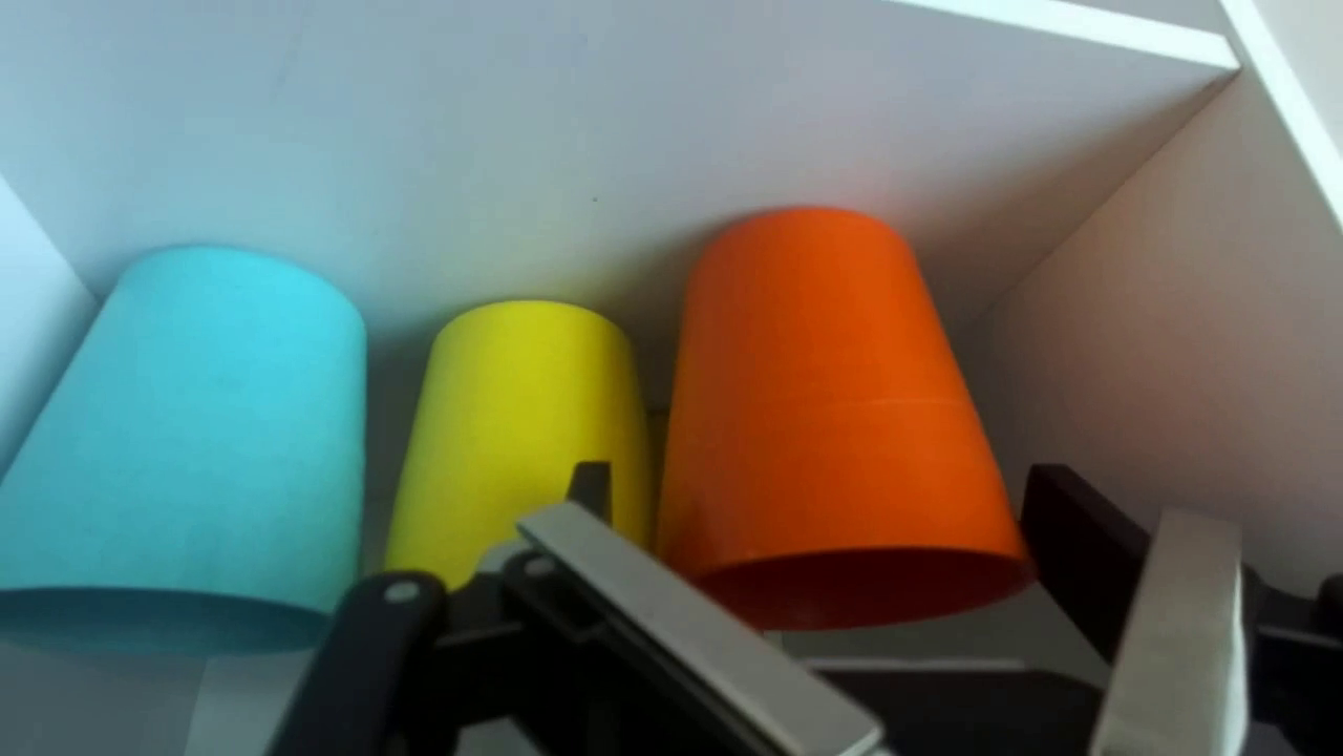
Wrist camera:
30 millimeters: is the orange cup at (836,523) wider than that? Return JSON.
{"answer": true}

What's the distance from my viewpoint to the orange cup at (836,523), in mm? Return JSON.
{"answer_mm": 139}

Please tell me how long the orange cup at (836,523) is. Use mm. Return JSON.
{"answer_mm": 97}

